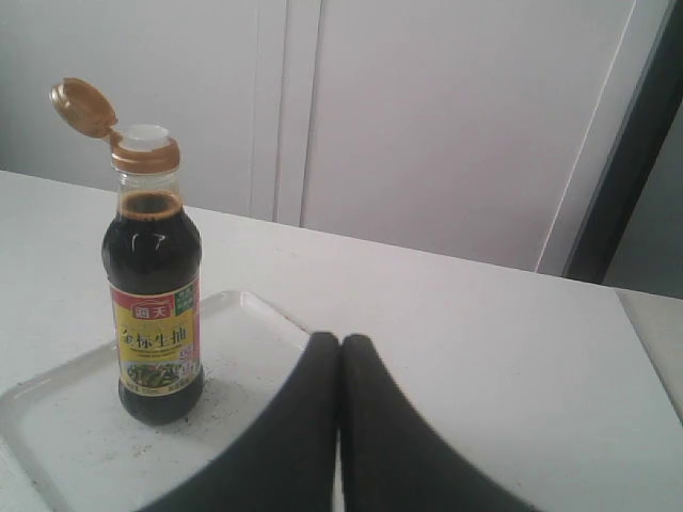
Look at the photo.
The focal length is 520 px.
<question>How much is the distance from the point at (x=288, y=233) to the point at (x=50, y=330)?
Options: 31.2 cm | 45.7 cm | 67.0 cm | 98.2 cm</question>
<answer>31.2 cm</answer>
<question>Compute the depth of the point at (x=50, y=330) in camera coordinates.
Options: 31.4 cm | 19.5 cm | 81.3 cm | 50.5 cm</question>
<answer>50.5 cm</answer>
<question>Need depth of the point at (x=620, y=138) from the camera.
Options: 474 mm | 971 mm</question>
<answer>971 mm</answer>
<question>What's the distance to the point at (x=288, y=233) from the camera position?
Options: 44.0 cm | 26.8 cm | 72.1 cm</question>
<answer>72.1 cm</answer>
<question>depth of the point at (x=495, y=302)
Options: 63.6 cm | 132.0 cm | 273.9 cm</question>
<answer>63.6 cm</answer>
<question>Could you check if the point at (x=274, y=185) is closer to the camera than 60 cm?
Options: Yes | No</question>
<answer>No</answer>
